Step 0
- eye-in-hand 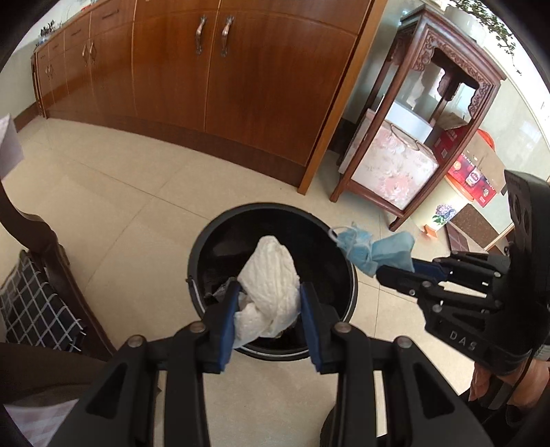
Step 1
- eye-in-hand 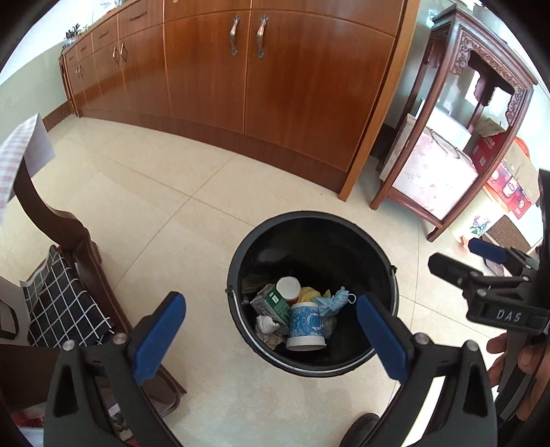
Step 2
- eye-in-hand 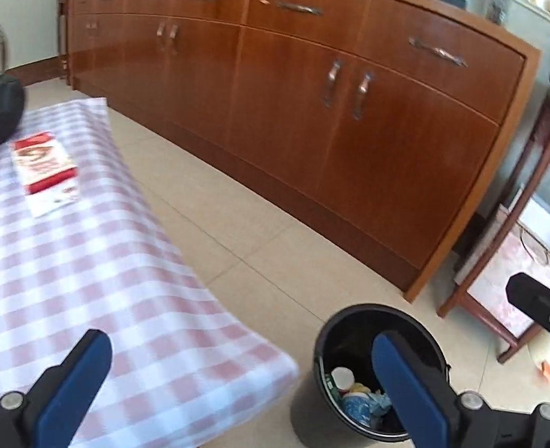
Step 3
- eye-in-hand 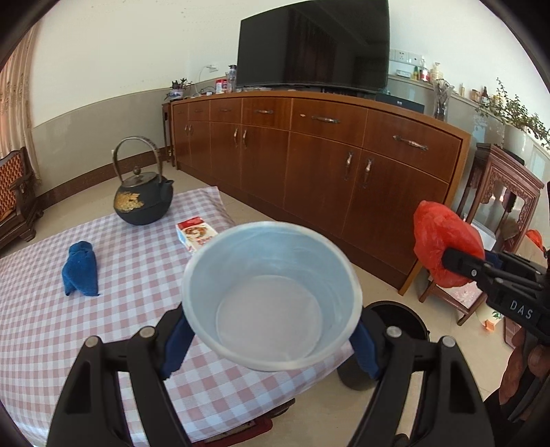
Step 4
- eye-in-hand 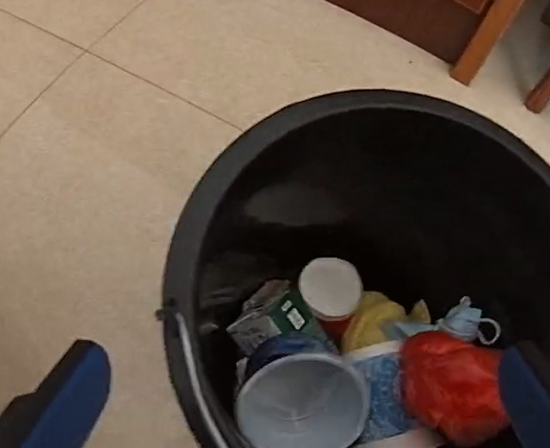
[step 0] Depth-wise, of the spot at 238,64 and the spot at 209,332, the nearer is the spot at 209,332.
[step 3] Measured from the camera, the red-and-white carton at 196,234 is 33.5 cm away.
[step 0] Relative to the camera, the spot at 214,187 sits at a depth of 66.9 cm.
